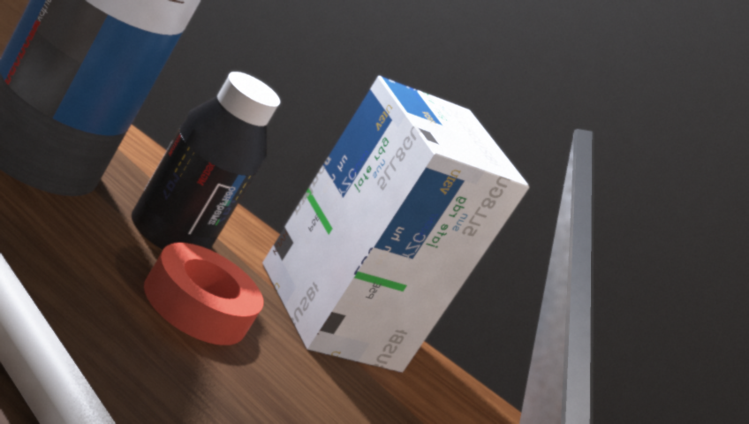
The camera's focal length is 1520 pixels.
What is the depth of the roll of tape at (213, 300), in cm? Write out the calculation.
True size ~ 5.6 cm
Endpoints: (154, 265), (251, 323)
Size in pixels = sqrt((251 - 154)**2 + (323 - 265)**2) = 113 px
Distance from the camera = focal length * true size / size in pixels = 1520 * 5.6 / 113 = 75.3 cm
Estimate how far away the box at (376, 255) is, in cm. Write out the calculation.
True size ~ 15.7 cm
Endpoints: (317, 351), (467, 109)
Size in pixels = sqrt((467 - 317)**2 + (351 - 109)**2) = 285 px
Distance from the camera = focal length * true size / size in pixels = 1520 * 15.7 / 285 = 83.7 cm
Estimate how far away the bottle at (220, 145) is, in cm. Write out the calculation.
True size ~ 10.2 cm
Endpoints: (160, 247), (258, 81)
Size in pixels = sqrt((258 - 160)**2 + (247 - 81)**2) = 193 px
Distance from the camera = focal length * true size / size in pixels = 1520 * 10.2 / 193 = 80.3 cm
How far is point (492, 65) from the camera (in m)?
1.09
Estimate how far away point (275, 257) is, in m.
0.85
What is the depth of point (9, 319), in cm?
63.4
